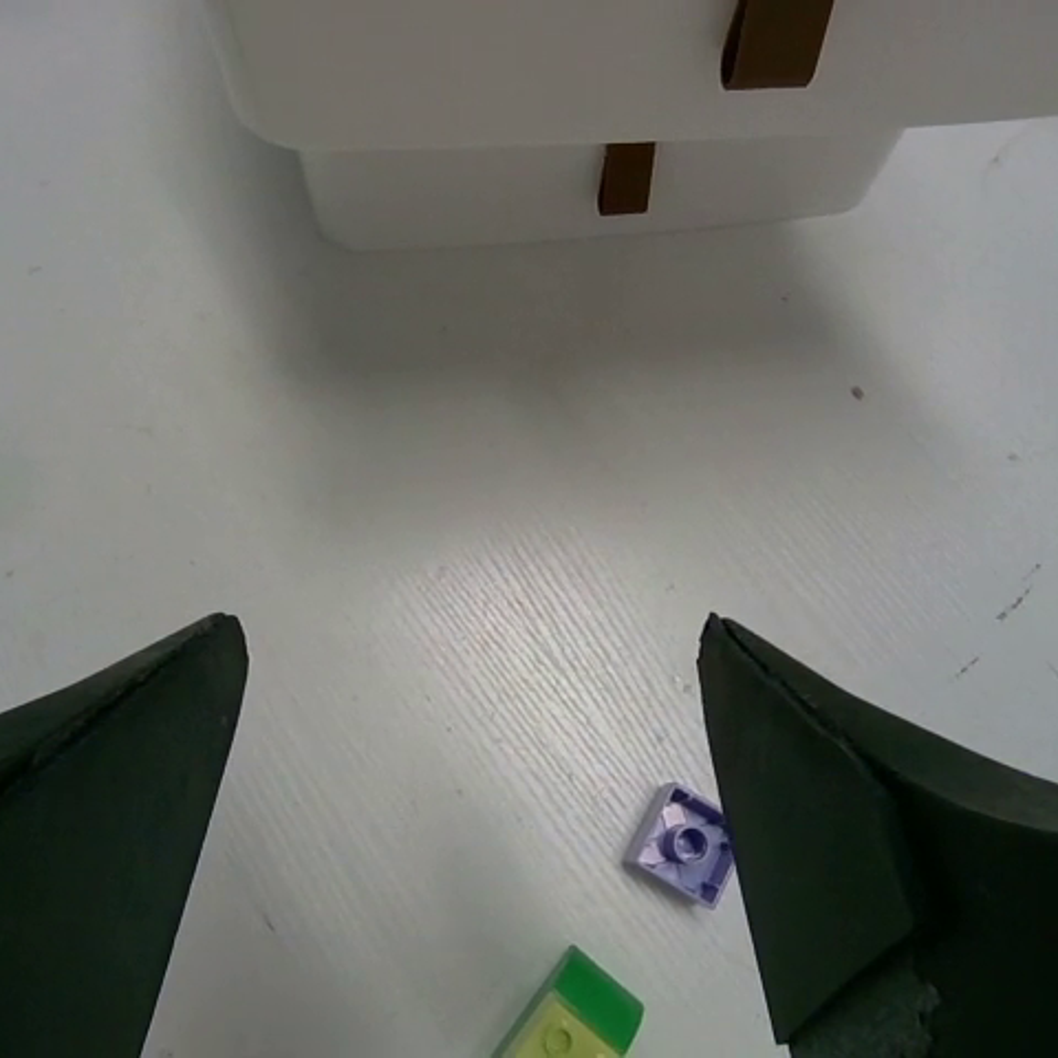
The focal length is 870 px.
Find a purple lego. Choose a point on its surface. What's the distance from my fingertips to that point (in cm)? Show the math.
Where the fingertips would meet: pixel (471, 638), depth ≈ 14.9 cm
Purple lego: pixel (679, 847), depth ≈ 30.5 cm
Ahead = object depth − fingertip depth = 30.5 − 14.9 = 15.6 cm
Right of the fingertips ≈ 6.7 cm
Down from the fingertips ≈ 9.2 cm
Total distance = √(ahead² + right² + down²) = √(15.6² + 6.7² + 9.2²) = 19.3 cm
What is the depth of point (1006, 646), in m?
0.352
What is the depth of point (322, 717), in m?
0.331
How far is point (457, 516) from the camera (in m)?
0.360
